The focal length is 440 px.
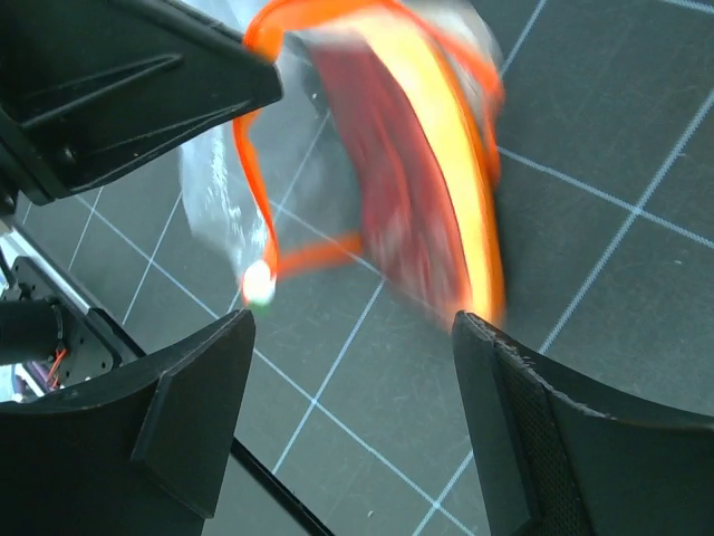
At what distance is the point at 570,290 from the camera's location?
0.827 feet

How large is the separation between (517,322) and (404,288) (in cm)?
7.5

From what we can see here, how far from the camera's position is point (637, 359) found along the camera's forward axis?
0.237 meters

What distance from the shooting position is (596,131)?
24.9 centimetres

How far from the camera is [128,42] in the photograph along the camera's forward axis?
0.396ft

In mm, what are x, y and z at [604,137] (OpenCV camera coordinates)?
(140, -74, 247)

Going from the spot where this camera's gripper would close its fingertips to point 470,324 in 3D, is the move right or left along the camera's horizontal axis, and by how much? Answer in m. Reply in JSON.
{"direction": "right", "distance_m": 0.036}

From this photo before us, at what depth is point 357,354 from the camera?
30.9cm

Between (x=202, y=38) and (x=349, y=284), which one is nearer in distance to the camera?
(x=202, y=38)

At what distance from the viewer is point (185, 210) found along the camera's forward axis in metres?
0.386

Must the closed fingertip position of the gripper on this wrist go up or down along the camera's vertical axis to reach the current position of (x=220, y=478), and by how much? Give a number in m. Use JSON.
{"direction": "down", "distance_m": 0.039}

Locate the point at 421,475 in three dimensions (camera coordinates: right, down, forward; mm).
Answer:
(41, 137, 287)

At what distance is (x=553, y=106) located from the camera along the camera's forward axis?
10.20 inches

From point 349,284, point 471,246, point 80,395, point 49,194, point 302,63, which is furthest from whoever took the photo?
point 302,63

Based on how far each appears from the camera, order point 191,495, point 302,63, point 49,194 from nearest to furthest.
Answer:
point 191,495 < point 49,194 < point 302,63

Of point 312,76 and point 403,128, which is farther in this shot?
point 312,76

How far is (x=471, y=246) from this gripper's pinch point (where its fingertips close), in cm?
13.9

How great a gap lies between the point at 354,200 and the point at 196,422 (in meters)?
0.234

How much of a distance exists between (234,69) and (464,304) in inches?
7.69

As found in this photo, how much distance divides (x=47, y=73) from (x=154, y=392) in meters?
0.097

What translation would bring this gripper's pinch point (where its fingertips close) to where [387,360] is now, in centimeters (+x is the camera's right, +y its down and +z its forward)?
(2.3, 4.5, 15.0)

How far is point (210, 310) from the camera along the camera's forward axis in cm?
36.9

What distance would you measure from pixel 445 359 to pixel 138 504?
228 millimetres

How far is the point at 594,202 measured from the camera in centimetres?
24.8

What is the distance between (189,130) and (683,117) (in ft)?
0.815

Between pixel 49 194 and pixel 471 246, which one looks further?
pixel 471 246

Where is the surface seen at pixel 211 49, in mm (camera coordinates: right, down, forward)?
(-45, -66, 131)
